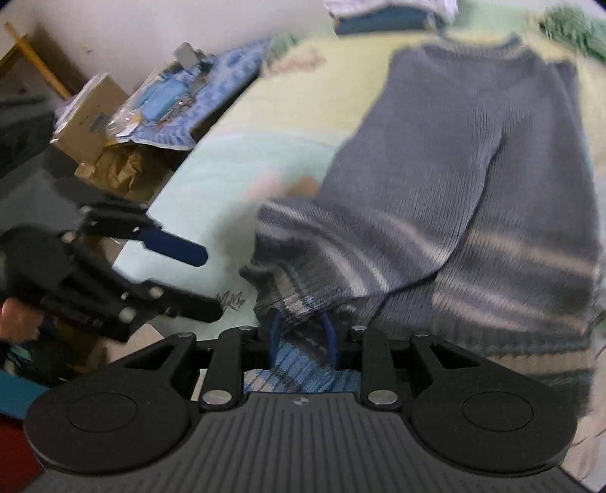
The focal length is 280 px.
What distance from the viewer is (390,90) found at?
9.90 inches

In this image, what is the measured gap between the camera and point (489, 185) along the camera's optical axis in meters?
0.16

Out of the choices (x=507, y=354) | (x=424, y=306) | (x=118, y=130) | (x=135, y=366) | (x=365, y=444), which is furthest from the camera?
(x=118, y=130)

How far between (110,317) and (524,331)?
0.682ft

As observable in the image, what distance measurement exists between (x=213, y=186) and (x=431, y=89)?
0.26 m

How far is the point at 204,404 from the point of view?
0.172 ft

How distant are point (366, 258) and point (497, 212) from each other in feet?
0.30

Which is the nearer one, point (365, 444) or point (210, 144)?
point (365, 444)

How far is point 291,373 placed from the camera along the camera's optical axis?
0.14 meters

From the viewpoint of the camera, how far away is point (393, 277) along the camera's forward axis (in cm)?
16.0

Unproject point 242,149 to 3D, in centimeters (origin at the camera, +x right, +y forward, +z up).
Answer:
(-7.5, 33.3, 12.3)

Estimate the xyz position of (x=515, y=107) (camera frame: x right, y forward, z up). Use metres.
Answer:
(0.192, 0.177, 0.127)

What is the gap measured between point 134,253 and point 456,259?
0.36 metres

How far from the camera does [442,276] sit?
5.86 inches

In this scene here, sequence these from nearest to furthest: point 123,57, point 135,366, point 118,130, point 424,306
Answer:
1. point 135,366
2. point 424,306
3. point 118,130
4. point 123,57

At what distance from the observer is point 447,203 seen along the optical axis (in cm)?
16.4

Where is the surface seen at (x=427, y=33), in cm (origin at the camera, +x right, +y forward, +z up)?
(20.9, 33.6, 35.9)

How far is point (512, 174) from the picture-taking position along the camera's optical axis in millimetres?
154

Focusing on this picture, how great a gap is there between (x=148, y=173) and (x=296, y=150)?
4.049 ft

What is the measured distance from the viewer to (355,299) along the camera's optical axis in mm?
159

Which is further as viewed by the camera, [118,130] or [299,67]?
[118,130]

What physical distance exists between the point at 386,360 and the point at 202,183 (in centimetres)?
31.7
